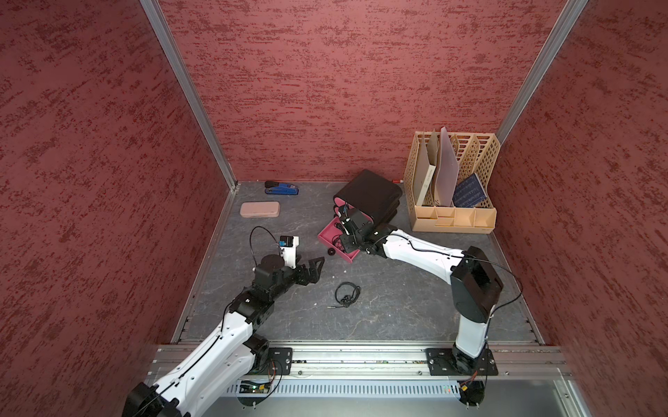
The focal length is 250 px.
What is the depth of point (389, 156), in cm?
114.5
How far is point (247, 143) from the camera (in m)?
1.100
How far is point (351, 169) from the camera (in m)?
1.208
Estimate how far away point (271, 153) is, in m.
1.138
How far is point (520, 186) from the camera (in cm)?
95.2
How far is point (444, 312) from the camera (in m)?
0.853
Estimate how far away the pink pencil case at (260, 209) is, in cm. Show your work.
True size ~ 17.3 cm
Opposite edges: (240, 209), (279, 209)
Size in pixels = 279 - 240 = 39 px
Depth = focal length * true size / size in pixels = 250 * 17.3 / 39 = 110.9 cm
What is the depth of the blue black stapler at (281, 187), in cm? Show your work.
True size ~ 15.2 cm
Opposite edges: (265, 187), (297, 187)
Size in pixels = 297 - 265 = 32 px
Depth = focal length * true size / size in pixels = 250 * 15.2 / 32 = 118.8 cm
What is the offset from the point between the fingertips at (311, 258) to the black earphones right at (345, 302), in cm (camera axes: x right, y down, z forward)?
11.0, 16.3, 5.6
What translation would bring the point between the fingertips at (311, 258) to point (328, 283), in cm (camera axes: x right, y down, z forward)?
4.8, 11.2, 10.4
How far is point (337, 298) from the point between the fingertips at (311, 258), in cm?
18.9
